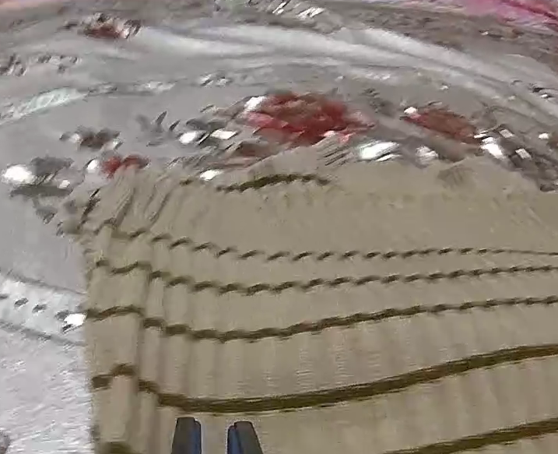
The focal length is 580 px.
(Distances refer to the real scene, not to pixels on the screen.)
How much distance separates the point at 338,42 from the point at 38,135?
1.223 feet

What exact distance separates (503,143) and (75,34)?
0.450 m

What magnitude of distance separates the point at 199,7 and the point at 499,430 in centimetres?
67.5

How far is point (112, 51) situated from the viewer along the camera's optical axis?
1.807ft

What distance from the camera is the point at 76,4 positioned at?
2.358 ft

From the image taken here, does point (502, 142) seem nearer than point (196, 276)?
No

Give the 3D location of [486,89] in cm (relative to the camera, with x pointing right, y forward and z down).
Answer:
(22.8, 59.5, -15.3)

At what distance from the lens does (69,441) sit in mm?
175

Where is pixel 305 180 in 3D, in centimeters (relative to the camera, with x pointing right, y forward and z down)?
(1.5, 33.2, -2.7)

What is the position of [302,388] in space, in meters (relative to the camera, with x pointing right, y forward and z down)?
(0.008, 0.177, 0.050)

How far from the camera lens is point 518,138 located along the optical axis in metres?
0.498

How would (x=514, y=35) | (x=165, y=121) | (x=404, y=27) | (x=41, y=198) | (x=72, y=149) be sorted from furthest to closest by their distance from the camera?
(x=514, y=35)
(x=404, y=27)
(x=165, y=121)
(x=72, y=149)
(x=41, y=198)

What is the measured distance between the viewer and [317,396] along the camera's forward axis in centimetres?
17.4

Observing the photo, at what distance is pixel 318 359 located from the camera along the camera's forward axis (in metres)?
0.188

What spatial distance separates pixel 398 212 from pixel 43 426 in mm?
203

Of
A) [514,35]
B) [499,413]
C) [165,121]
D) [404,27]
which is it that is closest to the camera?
[499,413]

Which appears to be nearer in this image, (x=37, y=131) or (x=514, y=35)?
(x=37, y=131)

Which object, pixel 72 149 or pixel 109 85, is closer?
pixel 72 149

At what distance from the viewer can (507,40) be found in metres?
0.837

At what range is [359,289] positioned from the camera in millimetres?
225

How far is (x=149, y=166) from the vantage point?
0.362m

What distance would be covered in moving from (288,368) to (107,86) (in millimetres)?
363

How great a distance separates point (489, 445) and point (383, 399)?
39mm
